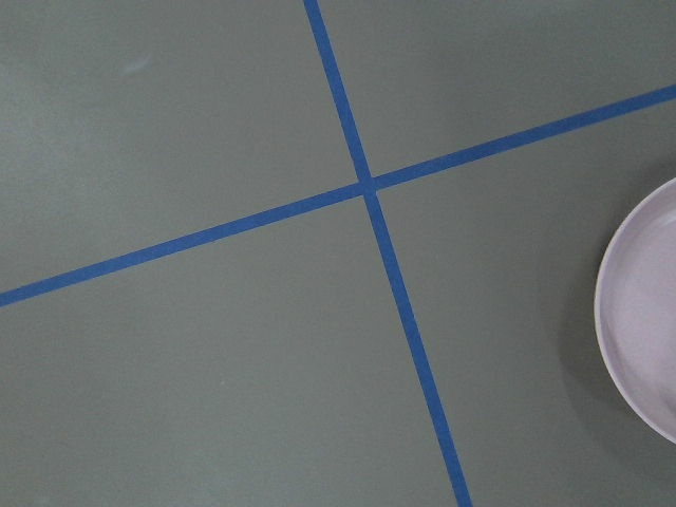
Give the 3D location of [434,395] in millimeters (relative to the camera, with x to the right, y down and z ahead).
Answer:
(71, 103, 359)

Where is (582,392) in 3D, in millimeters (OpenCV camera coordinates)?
(176, 99, 353)

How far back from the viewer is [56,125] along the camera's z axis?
1.251 ft

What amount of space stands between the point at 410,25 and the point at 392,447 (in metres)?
0.313

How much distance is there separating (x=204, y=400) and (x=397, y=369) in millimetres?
147

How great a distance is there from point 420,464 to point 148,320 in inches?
9.05

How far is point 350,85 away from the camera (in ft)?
1.208

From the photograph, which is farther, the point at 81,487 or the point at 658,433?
the point at 81,487

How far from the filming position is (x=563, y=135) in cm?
35.8

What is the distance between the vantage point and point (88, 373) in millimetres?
375

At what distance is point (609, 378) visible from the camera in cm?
35.2

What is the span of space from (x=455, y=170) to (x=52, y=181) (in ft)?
1.015

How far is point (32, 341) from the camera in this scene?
1.241 ft

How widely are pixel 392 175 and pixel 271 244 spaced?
10.4 cm

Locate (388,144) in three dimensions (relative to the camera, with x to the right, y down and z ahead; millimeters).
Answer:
(37, -83, 365)

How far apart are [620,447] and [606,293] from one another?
113mm

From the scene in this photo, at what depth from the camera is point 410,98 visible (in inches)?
14.38

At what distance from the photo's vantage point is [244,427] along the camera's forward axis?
36.7cm

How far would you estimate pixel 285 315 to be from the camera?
1.204 feet
